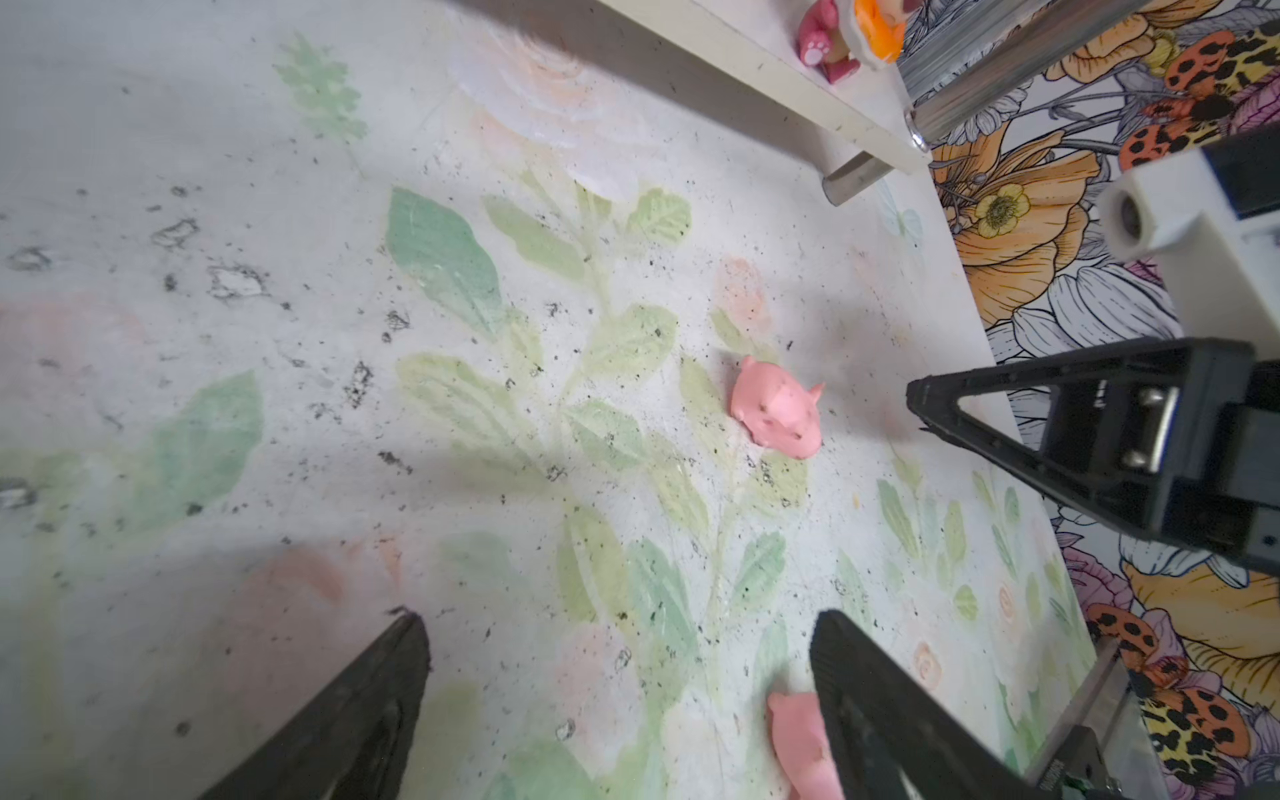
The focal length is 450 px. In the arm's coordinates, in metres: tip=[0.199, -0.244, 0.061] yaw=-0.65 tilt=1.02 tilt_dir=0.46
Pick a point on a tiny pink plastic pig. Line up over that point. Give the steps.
Tiny pink plastic pig: at (771, 404)
Going straight down, the gripper lands at: (517, 629)
Gap right in the image: about 0.104 m
Gap up in the image: about 0.081 m
Image right, in the arm's axes = (cos(yaw), sin(yaw)) = (cos(-0.65), sin(-0.65)) = (0.796, -0.605)
Image up, in the arm's axes = (-sin(yaw), cos(yaw)) = (0.605, 0.796)
Move = gap right * image right + gap up * image up = 0.104 * (0.796, -0.605) + 0.081 * (0.605, 0.796) = (0.132, 0.002) m
Target = tip + move = (0.199, -0.244) + (0.132, 0.002) = (0.331, -0.242) m
Distance to move = sqrt(0.132^2 + 0.002^2) = 0.132 m
Lined up already (within 0.02 m)? 0.132 >= 0.02, so no
